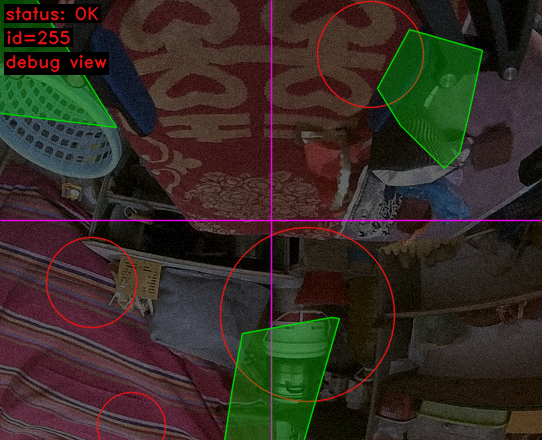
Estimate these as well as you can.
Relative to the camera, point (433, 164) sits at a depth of 0.180 metres.
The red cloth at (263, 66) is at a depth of 0.186 metres.
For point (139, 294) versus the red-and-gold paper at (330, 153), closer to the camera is the red-and-gold paper at (330, 153).
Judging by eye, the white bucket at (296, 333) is 1.045 metres from the camera.
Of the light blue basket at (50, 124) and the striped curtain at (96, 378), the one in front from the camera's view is the light blue basket.
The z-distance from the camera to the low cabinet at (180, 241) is 1.029 metres.
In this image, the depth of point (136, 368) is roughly 0.915 metres.
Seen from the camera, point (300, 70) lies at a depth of 0.188 metres.
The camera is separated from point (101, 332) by 0.909 metres.
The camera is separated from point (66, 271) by 0.917 metres.
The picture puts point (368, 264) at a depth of 0.945 metres.
